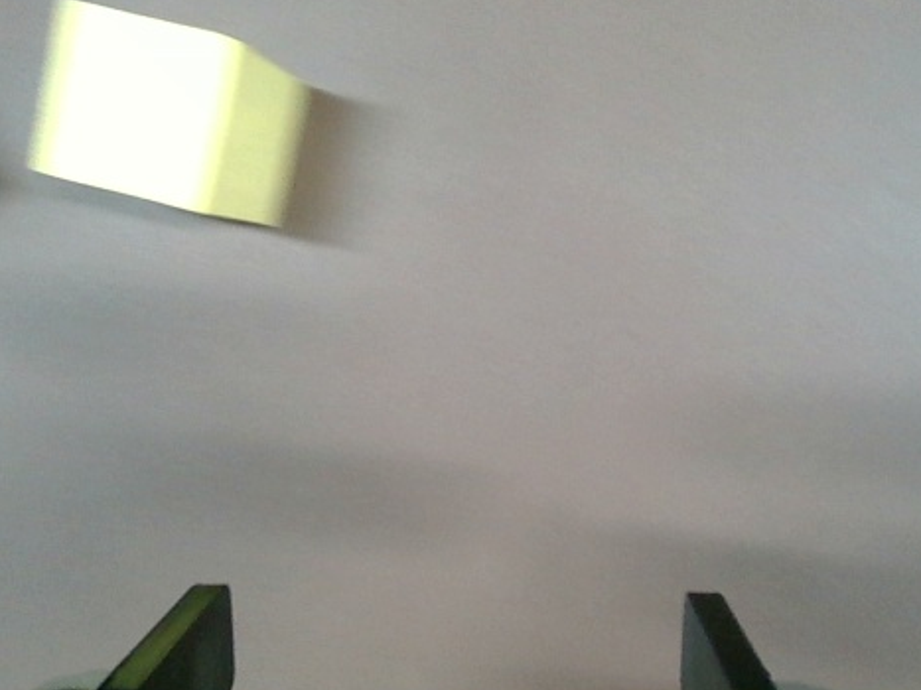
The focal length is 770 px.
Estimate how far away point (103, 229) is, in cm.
32.8
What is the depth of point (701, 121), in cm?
30.1
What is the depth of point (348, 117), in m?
0.314
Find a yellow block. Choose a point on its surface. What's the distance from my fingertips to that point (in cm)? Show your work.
Where the fingertips would meet: at (459, 630), depth ≈ 16.4 cm
Yellow block: at (160, 111), depth ≈ 25.5 cm
Ahead = object depth − fingertip depth = 25.5 − 16.4 = 9.1 cm
Right of the fingertips ≈ -10.6 cm
Down from the fingertips ≈ -14.0 cm
Distance = √(ahead² + right² + down²) = √(9.1² + (-10.6)² + (-14.0)²) = 19.8 cm
